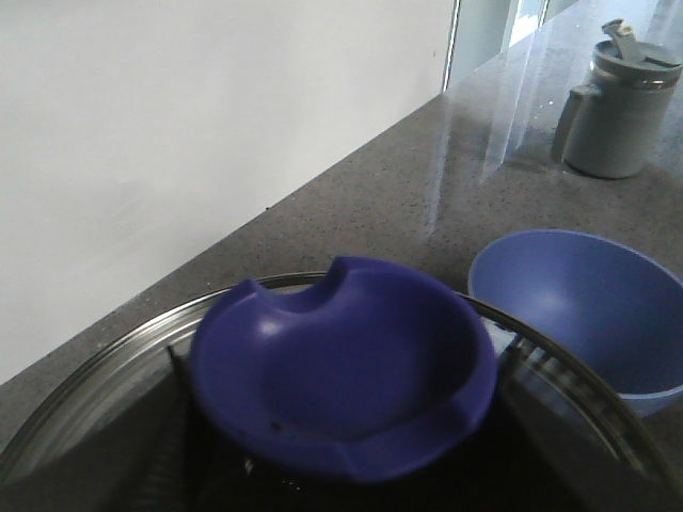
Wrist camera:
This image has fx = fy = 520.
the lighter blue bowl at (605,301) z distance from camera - 40.1 centimetres.
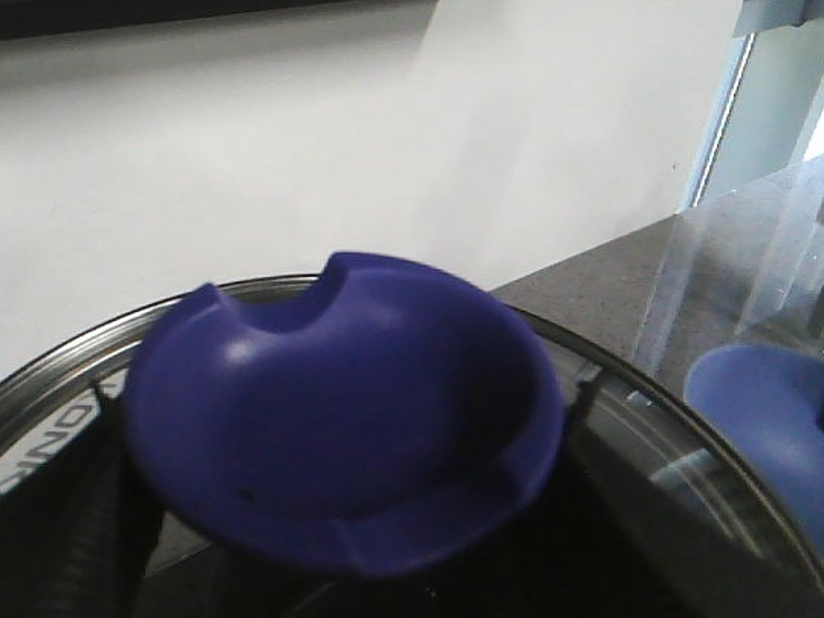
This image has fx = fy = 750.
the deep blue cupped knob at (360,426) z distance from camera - 10.7 centimetres.
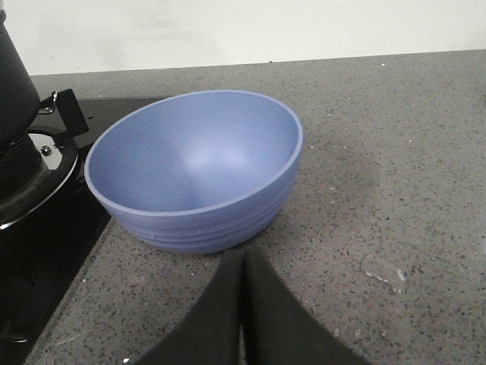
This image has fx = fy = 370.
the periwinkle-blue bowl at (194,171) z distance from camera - 32.8 centimetres.
